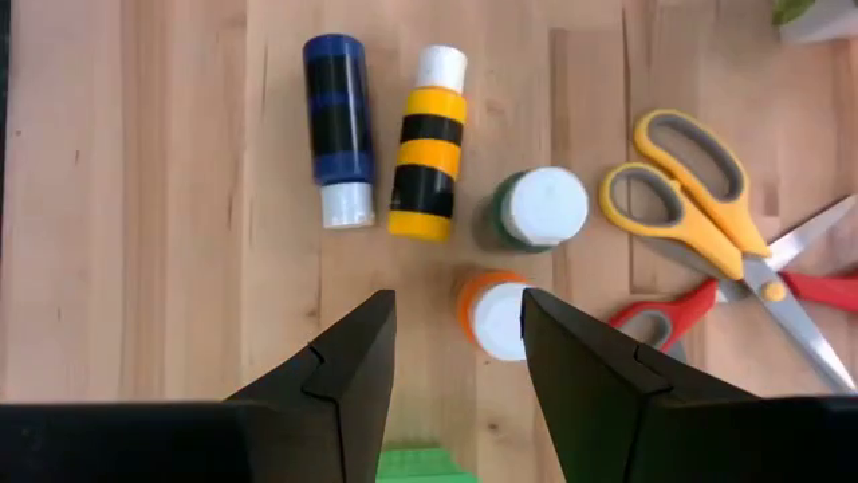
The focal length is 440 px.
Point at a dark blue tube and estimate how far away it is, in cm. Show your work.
Position in the image: (339, 128)
Endpoints: (332, 33), (348, 227)
Apparent span = √((348 - 332)² + (227 - 33)²) = 195 px
Real span ≈ 9.9 cm
Depth = focal length × real span / apparent span = 440 × 9.9 / 195 = 22.3 cm
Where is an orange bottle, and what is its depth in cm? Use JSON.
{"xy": [499, 315], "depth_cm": 15.0}
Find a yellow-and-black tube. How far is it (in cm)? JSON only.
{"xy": [429, 144], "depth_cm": 21.9}
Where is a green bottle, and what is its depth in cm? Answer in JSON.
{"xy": [536, 208], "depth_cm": 15.1}
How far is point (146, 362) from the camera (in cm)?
24.8
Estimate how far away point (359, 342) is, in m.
0.08
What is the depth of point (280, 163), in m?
0.25
